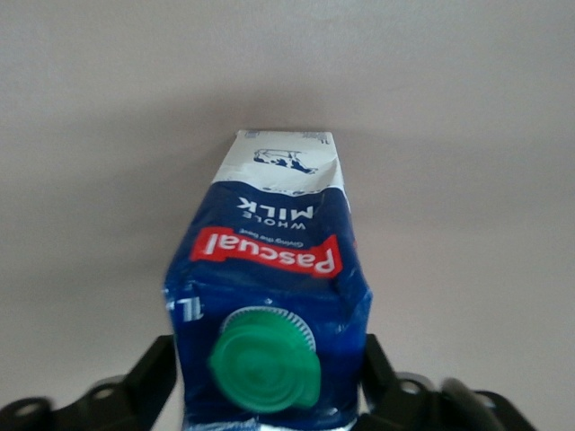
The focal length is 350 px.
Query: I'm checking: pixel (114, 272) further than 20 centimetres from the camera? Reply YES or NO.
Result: YES
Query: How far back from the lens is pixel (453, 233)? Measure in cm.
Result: 31.8
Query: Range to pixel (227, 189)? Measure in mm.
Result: 168
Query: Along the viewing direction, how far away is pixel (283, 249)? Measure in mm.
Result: 134
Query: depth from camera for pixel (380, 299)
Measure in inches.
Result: 13.8
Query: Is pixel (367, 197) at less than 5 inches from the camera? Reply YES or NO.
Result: NO
